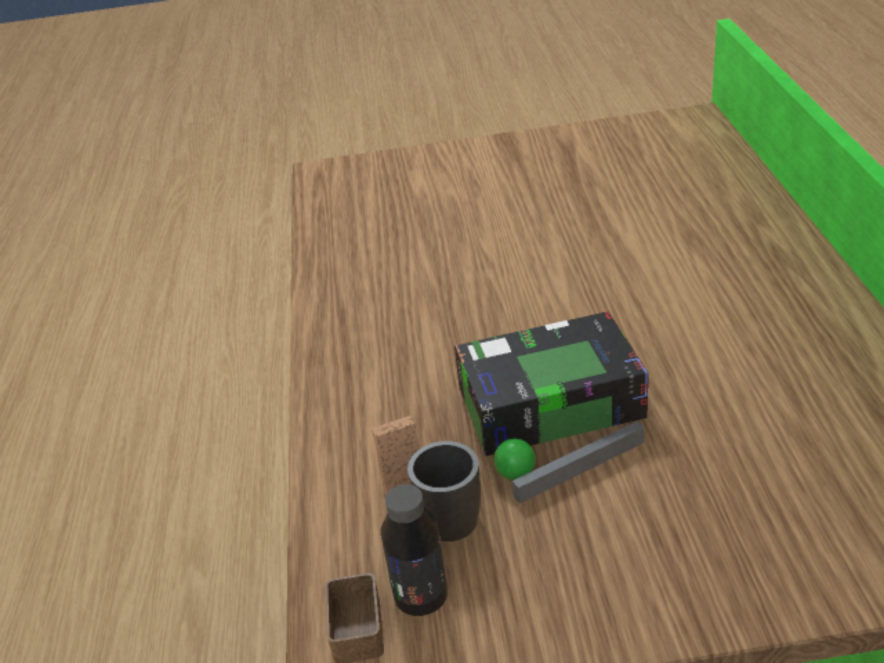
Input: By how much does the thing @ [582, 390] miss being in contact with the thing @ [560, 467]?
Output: 2 centimeters
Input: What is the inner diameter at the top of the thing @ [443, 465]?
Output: 5 centimeters
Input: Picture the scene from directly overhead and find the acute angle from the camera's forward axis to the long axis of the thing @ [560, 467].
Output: 66°
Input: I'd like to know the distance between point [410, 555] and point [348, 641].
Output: 9 centimeters
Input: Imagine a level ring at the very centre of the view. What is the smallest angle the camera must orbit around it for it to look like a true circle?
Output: 53°
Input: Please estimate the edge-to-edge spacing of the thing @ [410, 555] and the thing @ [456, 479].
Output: 3 centimeters
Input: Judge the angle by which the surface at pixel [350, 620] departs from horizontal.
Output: 0°
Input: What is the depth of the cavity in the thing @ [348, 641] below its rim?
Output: 3 centimeters
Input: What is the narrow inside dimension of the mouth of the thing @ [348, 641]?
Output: 4 centimeters
